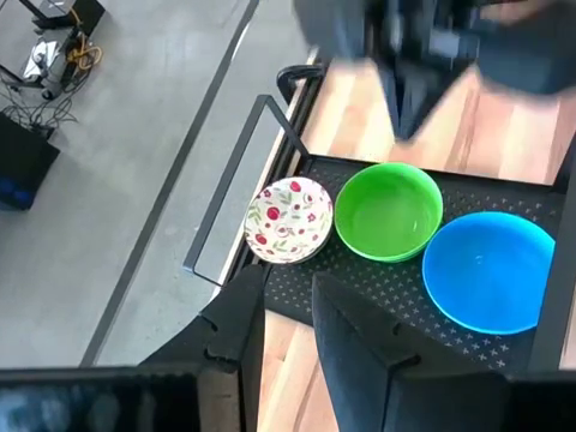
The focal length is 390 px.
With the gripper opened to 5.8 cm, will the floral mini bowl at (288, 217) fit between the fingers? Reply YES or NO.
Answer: NO
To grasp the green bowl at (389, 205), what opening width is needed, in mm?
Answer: 118 mm or so.
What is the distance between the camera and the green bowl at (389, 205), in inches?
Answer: About 19.2 in.
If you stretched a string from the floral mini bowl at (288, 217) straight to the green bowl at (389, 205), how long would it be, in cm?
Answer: About 13.4 cm apart.
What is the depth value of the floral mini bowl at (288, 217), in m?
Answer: Maybe 0.541 m.
